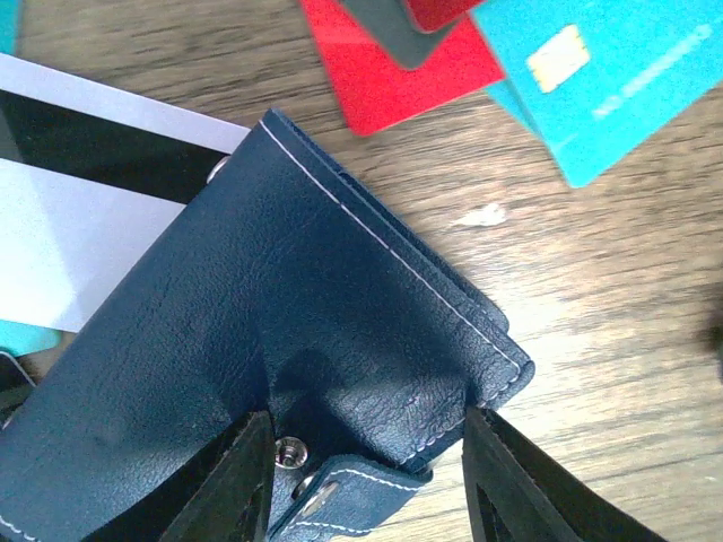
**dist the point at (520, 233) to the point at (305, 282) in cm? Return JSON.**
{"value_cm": 5.2}

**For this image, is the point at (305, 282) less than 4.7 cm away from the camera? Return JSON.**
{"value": false}

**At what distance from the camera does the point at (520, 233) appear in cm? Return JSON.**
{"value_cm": 10.4}

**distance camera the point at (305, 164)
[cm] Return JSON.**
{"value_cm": 8.4}

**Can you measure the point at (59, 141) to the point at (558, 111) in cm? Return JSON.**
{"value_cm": 10.1}

